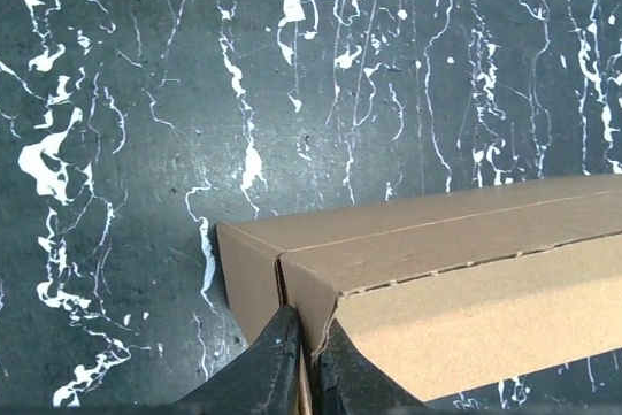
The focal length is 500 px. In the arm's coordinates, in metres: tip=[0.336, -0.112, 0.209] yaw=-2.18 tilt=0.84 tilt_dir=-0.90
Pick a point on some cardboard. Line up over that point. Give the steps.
Cardboard: pixel (484, 284)
Where the gripper would land: (232, 266)
Error right in the image ≈ 0.061 m
Error up in the image ≈ 0.007 m, after correcting for the viewing angle (in raw pixels, the point is below the landing spot)
Image right, in the arm's axes = (cos(yaw), sin(yaw)) = (cos(-2.18), sin(-2.18)) = (-0.572, -0.820)
Image up, in the arm's axes = (-sin(yaw), cos(yaw)) = (0.820, -0.572)
Move = error right × image right + error up × image up = 0.061 × (-0.572, -0.820) + 0.007 × (0.820, -0.572) = (-0.029, -0.054) m
Target = tip + move = (0.336, -0.112) + (-0.029, -0.054) = (0.307, -0.166) m
Length of the move = √((-0.029)² + (-0.054)²) = 0.061 m
Lined up before moving (within 0.02 m)? 0.061 ≥ 0.02, so no
